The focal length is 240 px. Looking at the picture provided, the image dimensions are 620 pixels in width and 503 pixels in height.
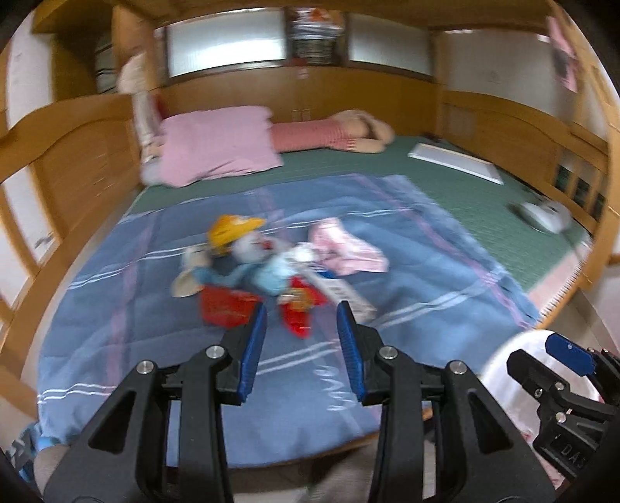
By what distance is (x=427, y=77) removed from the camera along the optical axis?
49.22 inches

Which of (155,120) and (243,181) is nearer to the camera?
(243,181)

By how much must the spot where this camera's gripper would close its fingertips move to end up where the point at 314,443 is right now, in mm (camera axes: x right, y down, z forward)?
(16, 180, 67)

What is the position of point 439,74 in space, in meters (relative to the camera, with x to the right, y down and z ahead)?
(1.026, -1.292, 1.170)

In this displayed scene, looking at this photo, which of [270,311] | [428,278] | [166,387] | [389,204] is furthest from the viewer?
[389,204]

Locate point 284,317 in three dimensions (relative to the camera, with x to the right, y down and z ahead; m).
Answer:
(-0.022, 0.095, 0.321)

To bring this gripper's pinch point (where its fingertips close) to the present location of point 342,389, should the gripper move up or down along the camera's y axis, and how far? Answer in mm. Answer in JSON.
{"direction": "down", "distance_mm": 135}

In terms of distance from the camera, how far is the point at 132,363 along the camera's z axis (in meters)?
0.264

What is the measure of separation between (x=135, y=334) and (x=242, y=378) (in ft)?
1.185

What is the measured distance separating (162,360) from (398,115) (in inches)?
71.60

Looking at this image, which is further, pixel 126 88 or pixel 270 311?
pixel 126 88

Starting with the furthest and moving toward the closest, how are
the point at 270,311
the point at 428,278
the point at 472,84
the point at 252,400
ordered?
1. the point at 472,84
2. the point at 428,278
3. the point at 270,311
4. the point at 252,400

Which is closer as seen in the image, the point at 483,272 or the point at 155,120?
the point at 483,272

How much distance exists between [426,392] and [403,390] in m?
0.015

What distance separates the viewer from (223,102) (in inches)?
45.55

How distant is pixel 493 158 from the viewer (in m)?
1.021

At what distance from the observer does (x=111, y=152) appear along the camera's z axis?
62.4 cm

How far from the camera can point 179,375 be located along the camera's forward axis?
0.068 m

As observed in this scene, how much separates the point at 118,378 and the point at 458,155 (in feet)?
5.435

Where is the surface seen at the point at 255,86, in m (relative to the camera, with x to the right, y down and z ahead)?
(-0.262, -0.958, 1.145)

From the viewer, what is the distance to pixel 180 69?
100.6 cm

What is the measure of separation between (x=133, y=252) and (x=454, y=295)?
706 millimetres

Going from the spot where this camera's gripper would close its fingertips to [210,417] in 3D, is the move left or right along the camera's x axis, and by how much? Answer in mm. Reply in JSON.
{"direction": "left", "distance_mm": 24}

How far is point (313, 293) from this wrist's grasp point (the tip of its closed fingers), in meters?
0.216

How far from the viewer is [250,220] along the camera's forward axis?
437 mm

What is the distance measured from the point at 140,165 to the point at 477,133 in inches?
76.41

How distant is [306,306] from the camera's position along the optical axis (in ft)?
1.079
